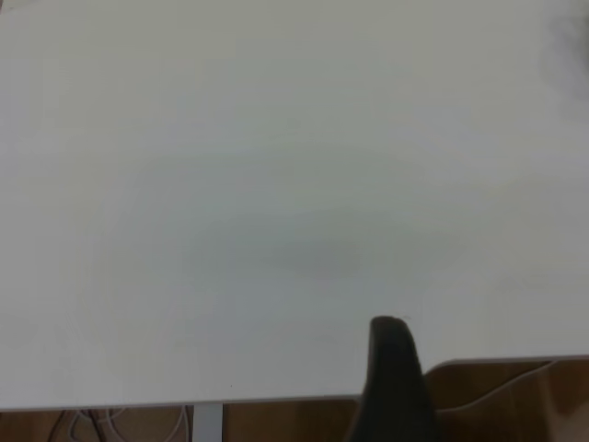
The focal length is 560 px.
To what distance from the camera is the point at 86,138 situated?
0.526 m

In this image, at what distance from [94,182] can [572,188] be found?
1.373 ft

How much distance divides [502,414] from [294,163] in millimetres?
803

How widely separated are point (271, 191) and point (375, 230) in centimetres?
9.8

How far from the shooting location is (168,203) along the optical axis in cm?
49.5

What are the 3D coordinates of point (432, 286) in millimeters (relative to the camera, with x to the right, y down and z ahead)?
(106, 48, 456)

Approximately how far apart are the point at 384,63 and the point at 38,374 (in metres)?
0.410

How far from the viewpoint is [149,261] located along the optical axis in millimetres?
473

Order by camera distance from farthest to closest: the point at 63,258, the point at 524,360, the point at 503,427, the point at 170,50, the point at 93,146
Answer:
the point at 503,427
the point at 170,50
the point at 93,146
the point at 63,258
the point at 524,360

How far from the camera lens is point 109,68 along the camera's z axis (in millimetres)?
559

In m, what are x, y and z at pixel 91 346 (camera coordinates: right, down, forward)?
(-0.163, 0.093, 0.444)

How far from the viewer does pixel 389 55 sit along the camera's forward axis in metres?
0.557

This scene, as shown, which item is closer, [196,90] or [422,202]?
[422,202]

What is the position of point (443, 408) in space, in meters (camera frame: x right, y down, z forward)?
(0.271, 0.345, 1.083)

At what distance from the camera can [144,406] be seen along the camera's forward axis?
42.8cm

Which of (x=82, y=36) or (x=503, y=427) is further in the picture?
(x=503, y=427)

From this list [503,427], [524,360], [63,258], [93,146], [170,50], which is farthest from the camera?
[503,427]

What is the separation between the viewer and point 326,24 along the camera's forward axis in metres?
0.576

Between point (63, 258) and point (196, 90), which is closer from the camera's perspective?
point (63, 258)

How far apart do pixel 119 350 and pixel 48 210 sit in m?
0.146

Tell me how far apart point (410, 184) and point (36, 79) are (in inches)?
14.78

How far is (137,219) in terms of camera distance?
0.489 meters

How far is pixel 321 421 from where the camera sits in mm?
1192
